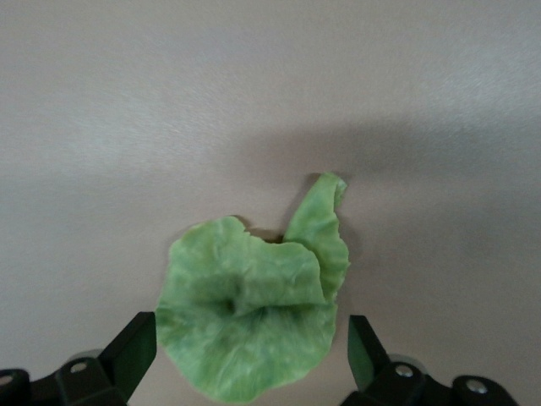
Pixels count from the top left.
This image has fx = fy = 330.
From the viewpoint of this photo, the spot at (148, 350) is 143 millimetres away.
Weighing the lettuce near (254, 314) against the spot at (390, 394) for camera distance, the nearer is the spot at (390, 394).
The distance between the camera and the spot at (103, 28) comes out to 168 millimetres.
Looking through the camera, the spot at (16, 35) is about 170 millimetres away.
